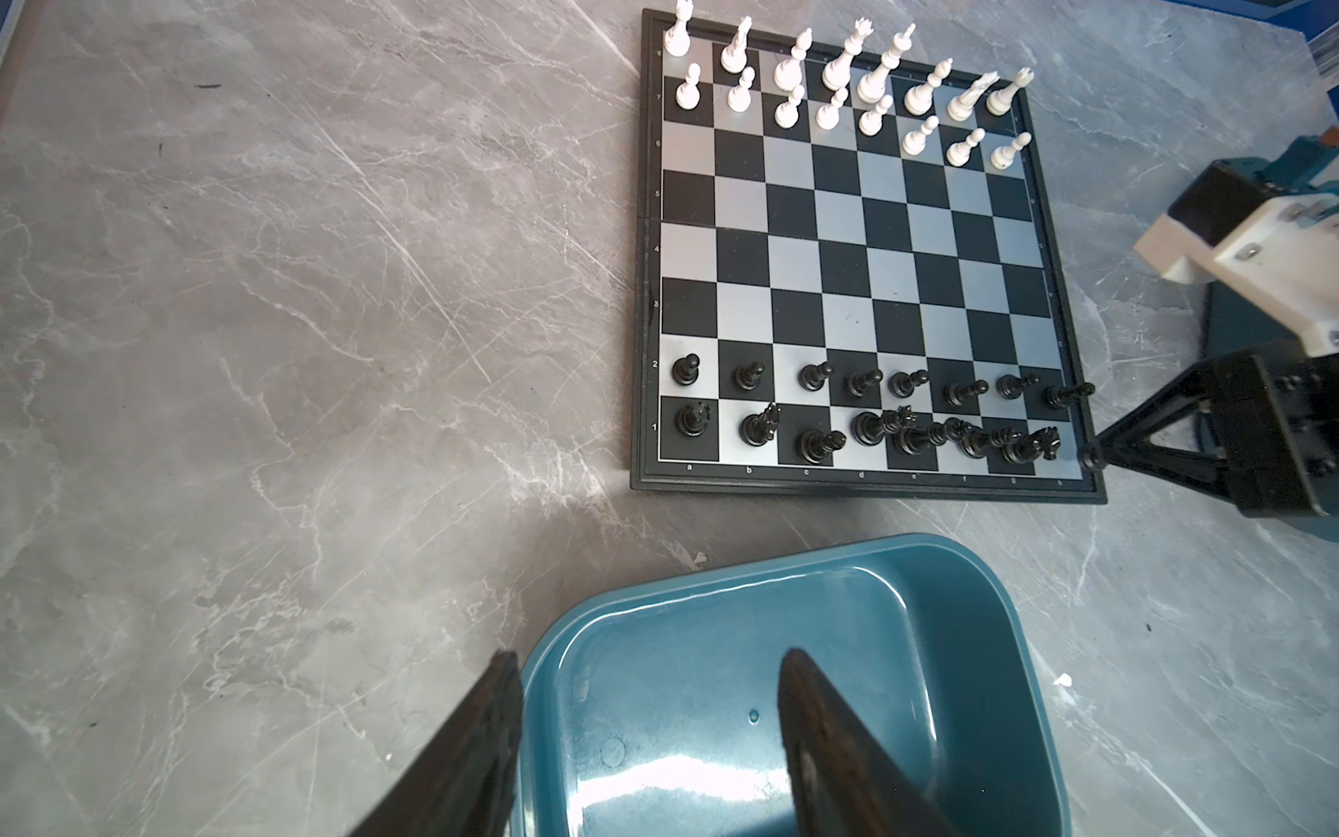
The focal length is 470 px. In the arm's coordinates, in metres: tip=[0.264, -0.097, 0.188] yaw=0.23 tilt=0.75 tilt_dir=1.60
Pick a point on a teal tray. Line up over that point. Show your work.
Teal tray: at (724, 579)
Where the gripper would land: (601, 612)
Offset right in the image ~ 0.054 m
Offset up in the image ~ 0.012 m
Image right, in the arm's axes = (cos(yaw), sin(yaw)) = (cos(0.23), sin(0.23)) = (0.974, 0.228)
Image up, in the arm's axes = (-sin(yaw), cos(yaw)) = (-0.228, 0.974)
Move = offset right * image right + offset up * image up = 0.054 * (0.974, 0.228) + 0.012 * (-0.228, 0.974) = (0.050, 0.024) m
Goal = tip + move = (0.264, -0.097) + (0.050, 0.024) = (0.314, -0.073) m
Distance to move = sqrt(0.050**2 + 0.024**2) = 0.055 m
Lined up before moving (within 0.02 m)? 0.055 >= 0.02, so no
